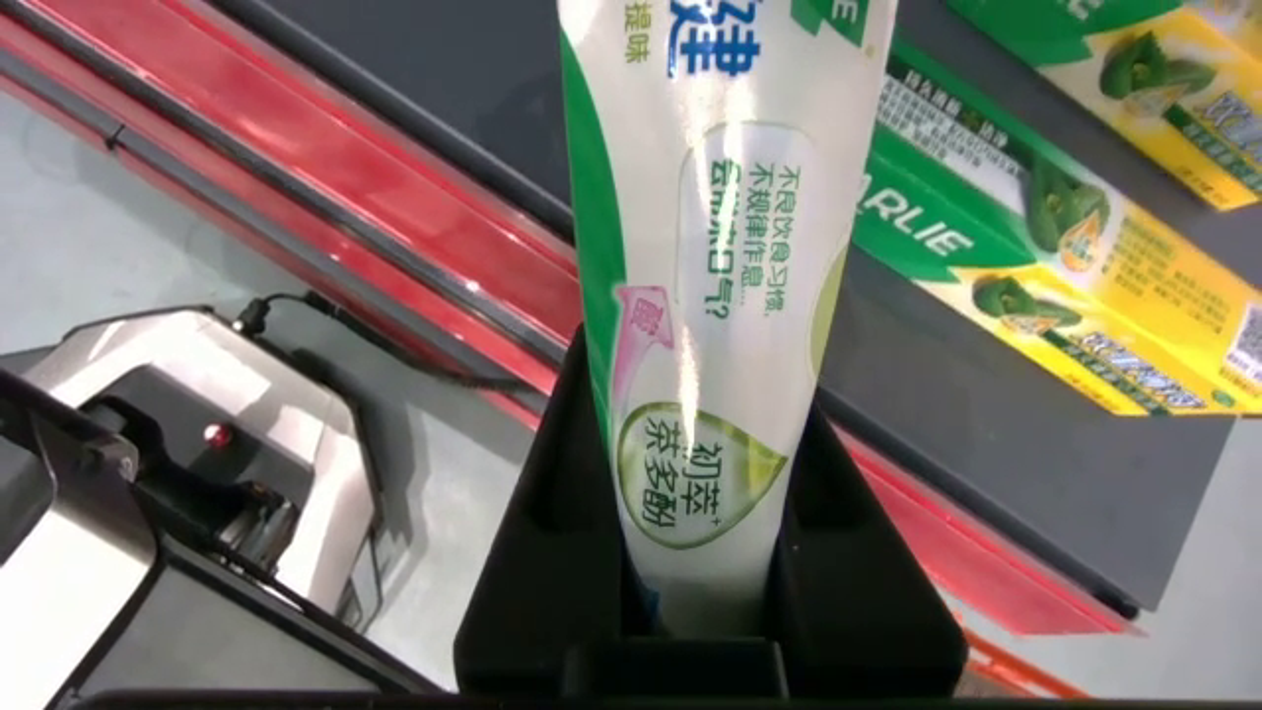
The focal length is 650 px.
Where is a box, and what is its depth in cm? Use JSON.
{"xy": [992, 219], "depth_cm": 17.8}
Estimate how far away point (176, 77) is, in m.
0.209
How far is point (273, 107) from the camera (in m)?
0.206
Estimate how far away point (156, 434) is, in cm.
82.2
